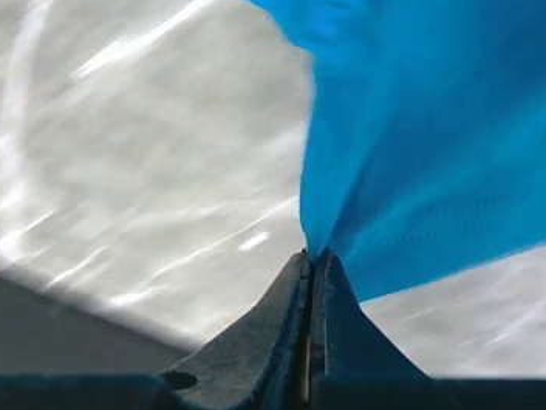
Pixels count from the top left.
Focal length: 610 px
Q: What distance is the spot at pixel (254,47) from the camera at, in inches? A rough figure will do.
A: roughly 7 inches
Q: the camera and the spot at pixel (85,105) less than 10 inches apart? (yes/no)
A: yes
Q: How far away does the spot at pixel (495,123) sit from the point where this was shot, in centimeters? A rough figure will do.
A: roughly 17 centimeters
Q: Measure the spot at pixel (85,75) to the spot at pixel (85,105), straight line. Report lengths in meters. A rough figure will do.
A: roughly 0.01 meters
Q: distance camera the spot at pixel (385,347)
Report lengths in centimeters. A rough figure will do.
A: roughly 9 centimeters
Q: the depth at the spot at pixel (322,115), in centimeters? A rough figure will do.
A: roughly 19 centimeters
